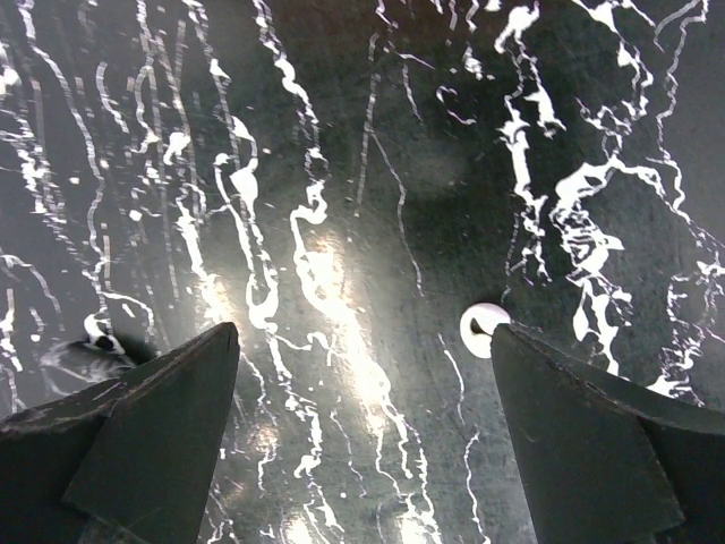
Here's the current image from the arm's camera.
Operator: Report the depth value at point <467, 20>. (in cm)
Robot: about 20.2 centimeters
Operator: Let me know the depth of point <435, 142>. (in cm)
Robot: about 21.8 centimeters
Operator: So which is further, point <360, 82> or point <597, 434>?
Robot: point <360, 82>
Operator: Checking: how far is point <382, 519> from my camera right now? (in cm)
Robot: about 27.7 centimeters
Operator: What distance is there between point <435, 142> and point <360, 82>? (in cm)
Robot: about 4.8 centimeters
